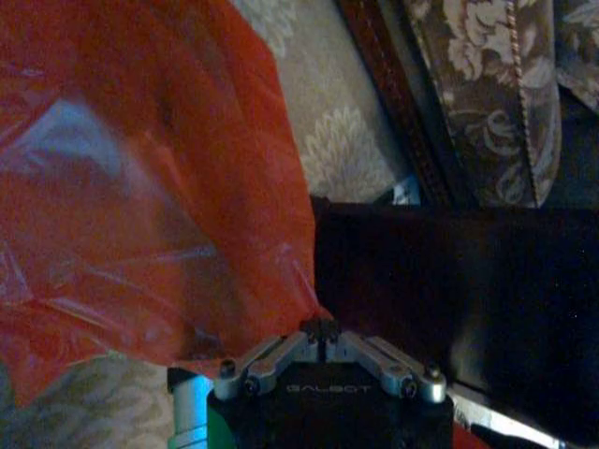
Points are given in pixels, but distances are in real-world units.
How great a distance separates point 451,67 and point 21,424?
90.7 centimetres

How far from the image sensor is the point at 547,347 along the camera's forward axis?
0.416 m

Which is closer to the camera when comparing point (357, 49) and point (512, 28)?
point (512, 28)

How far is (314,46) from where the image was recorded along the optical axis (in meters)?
0.811

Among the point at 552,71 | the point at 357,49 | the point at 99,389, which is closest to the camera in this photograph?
the point at 99,389

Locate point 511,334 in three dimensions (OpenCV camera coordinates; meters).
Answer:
(0.305, 0.118, 0.445)

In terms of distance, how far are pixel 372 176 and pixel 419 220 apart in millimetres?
463

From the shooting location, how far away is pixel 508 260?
0.481 metres

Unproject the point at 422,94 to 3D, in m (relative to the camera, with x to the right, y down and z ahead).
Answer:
(0.339, -0.288, 0.872)

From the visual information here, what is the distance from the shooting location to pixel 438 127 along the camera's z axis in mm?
917

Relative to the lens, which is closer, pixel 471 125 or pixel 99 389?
pixel 99 389

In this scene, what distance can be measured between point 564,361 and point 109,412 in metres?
0.688

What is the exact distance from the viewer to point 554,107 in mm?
786

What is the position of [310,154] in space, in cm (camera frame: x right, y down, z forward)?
(1.6, -14.8, 82.9)

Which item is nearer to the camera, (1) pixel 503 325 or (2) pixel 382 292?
(1) pixel 503 325

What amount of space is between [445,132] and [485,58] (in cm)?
28.8

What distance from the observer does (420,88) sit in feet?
2.830

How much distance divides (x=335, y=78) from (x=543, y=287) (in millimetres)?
637

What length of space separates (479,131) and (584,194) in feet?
1.355

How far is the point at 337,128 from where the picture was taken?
897 millimetres

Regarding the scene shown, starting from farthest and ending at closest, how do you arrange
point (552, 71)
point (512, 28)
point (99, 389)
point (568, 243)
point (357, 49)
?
point (357, 49) > point (552, 71) > point (512, 28) > point (99, 389) > point (568, 243)

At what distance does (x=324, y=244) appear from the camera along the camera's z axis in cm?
70.0

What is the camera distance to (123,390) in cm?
52.0
